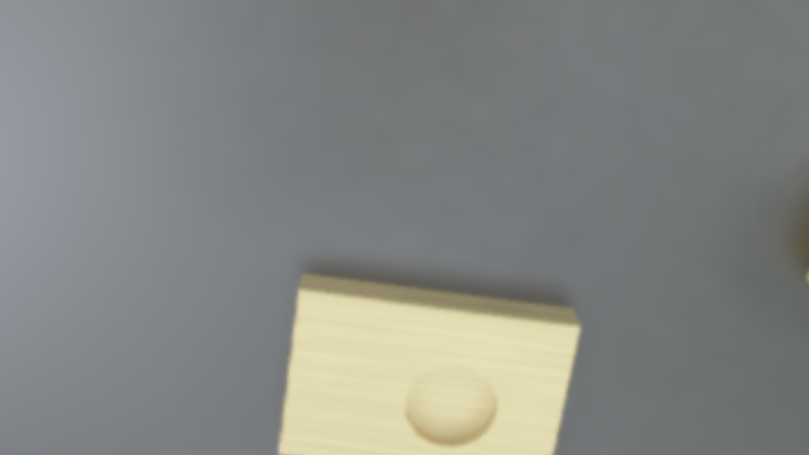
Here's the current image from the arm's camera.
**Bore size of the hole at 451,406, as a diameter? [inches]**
0.9

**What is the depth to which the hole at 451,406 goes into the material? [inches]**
0.2

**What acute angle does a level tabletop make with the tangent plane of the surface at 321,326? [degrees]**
0

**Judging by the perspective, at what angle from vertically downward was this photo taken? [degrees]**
20

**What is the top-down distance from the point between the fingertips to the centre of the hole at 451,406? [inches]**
2.5

